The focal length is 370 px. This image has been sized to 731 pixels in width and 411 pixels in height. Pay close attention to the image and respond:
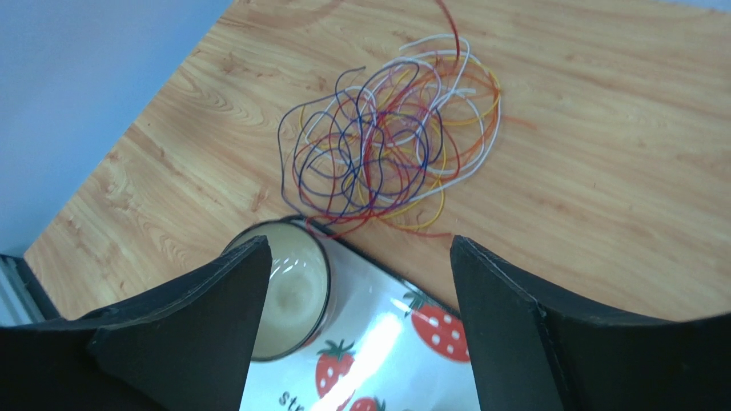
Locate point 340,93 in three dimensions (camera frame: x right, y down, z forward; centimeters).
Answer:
(-2.7, -14.7, 48.8)

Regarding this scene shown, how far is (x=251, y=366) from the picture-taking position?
38.5 centimetres

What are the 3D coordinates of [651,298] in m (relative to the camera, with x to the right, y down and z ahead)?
(0.238, 0.077, 0.298)

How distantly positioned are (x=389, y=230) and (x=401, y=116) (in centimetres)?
14.5

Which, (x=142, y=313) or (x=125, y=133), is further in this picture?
(x=125, y=133)

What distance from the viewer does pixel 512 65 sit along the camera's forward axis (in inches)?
16.53

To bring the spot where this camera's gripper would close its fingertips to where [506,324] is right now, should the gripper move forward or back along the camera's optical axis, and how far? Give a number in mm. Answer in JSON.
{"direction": "back", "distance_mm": 58}

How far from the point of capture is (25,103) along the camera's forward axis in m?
0.531

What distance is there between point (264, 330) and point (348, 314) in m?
0.084

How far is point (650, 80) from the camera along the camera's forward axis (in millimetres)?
363

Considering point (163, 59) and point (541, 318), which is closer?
point (541, 318)

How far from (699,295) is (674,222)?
0.199ft

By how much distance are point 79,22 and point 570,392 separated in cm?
71.0

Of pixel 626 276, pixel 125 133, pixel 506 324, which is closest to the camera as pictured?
pixel 506 324

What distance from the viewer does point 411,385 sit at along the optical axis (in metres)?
0.329

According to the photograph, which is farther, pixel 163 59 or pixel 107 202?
pixel 163 59

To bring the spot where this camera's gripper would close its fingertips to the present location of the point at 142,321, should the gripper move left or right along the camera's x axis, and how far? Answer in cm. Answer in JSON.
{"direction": "left", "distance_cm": 4.0}

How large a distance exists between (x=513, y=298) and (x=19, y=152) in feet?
2.397

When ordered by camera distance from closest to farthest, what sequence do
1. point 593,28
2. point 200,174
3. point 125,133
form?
point 593,28 → point 200,174 → point 125,133

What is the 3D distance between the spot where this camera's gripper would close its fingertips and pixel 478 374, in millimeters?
63

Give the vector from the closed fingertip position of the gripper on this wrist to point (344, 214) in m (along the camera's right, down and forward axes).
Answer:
(-0.018, -0.006, 0.269)

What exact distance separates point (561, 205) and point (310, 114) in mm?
319

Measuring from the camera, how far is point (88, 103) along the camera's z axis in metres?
0.580

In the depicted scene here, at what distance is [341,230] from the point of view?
412 mm

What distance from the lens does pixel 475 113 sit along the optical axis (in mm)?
412

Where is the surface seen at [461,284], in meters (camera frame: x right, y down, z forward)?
(0.036, 0.029, 0.133)

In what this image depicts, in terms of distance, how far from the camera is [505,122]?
0.397 m
